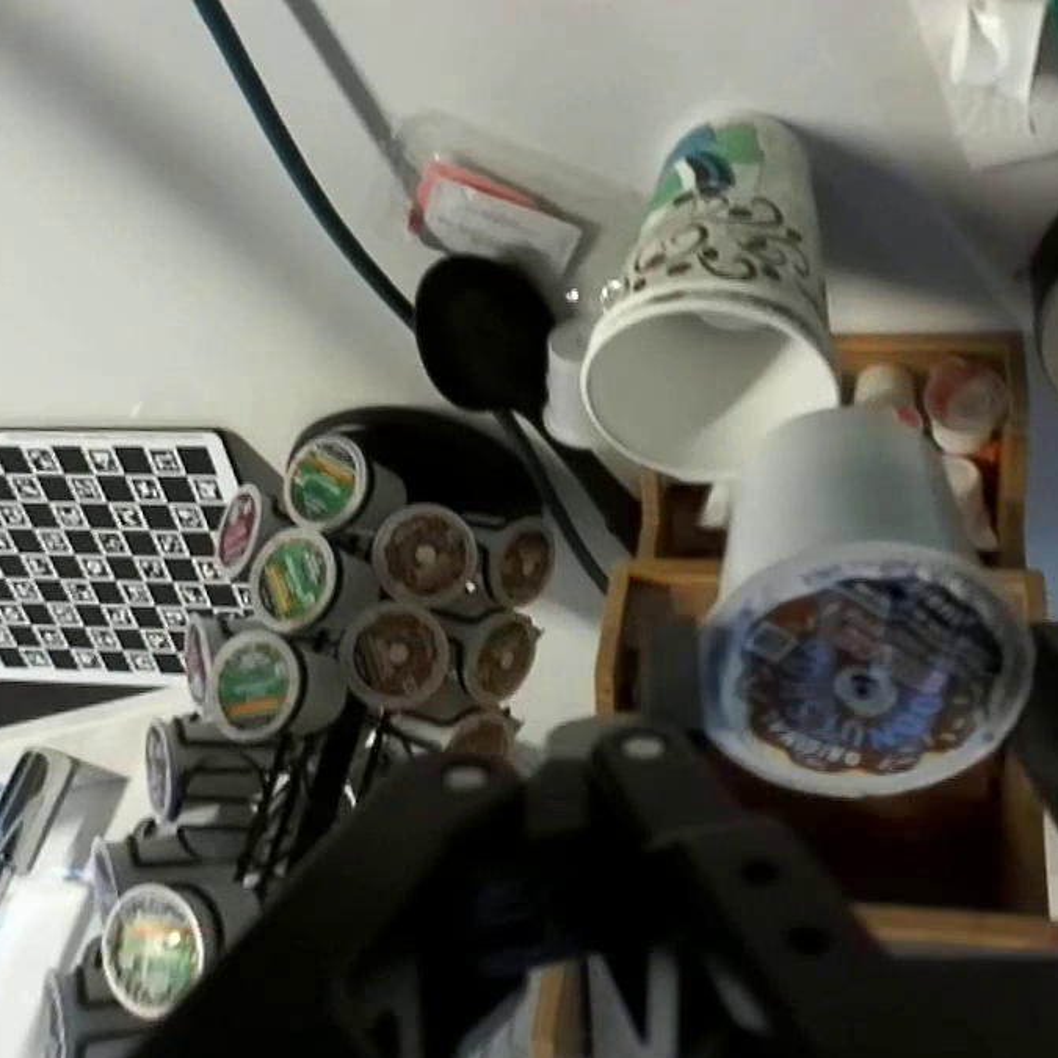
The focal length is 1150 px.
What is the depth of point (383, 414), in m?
0.600
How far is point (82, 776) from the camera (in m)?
1.108
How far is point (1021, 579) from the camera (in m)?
0.438
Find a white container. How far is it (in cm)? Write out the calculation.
Position in the image: (867, 640)
Endpoints: (720, 588), (1023, 624)
Size in the image = sqrt((1023 - 720)**2 + (624 - 588)**2) = 305 px
Actual size ~ 4.2 cm
Distance from the camera = focal length * actual size / size in the image = 1150 * 4.2 / 305 = 15.8 cm
